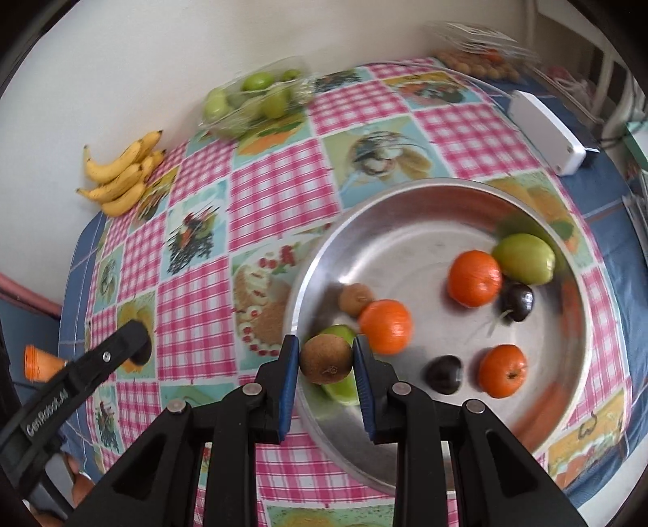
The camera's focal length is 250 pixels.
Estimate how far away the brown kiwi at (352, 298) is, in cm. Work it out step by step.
Real span: about 2.5 cm
Endpoints: (341, 310), (366, 285)
Span in the image = sqrt((366 - 341)^2 + (310 - 285)^2) = 35 px
Depth = focal length * real span / span in the image = 250 * 2.5 / 35 = 17.9 cm
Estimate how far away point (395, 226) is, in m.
0.19
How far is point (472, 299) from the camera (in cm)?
14.1
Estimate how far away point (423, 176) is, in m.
0.21
